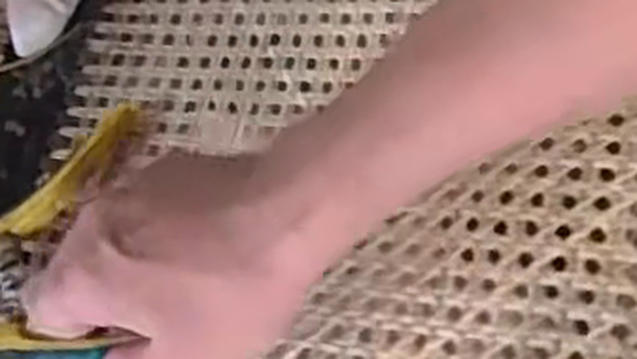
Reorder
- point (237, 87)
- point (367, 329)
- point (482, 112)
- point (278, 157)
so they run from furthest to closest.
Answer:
point (237, 87)
point (367, 329)
point (278, 157)
point (482, 112)

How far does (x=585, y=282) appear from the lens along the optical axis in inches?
16.93

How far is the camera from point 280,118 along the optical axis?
517 mm

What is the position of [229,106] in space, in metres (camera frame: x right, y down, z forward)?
(-0.043, -0.036, 0.532)

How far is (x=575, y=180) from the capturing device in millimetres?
449

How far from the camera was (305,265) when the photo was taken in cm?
39.6

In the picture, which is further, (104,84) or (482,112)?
(104,84)

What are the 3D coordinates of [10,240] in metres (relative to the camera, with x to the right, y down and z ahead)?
(-0.147, 0.029, 0.512)

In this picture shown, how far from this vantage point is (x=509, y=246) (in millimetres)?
448

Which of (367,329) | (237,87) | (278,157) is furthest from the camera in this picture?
(237,87)

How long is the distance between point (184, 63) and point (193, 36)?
1.6 centimetres

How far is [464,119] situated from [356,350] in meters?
0.128

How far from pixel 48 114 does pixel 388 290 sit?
214mm

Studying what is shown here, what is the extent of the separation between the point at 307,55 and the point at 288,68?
0.037 feet

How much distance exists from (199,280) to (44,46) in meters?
0.225

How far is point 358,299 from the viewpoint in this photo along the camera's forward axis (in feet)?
1.523

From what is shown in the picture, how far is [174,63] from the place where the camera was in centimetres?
55.4

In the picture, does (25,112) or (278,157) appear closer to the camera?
(278,157)

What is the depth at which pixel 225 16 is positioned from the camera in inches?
21.84

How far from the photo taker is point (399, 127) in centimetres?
37.2

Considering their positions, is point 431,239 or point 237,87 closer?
point 431,239

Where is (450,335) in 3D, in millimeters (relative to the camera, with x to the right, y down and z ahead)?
(52, 62, 441)

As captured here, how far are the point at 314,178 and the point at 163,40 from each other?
206 mm
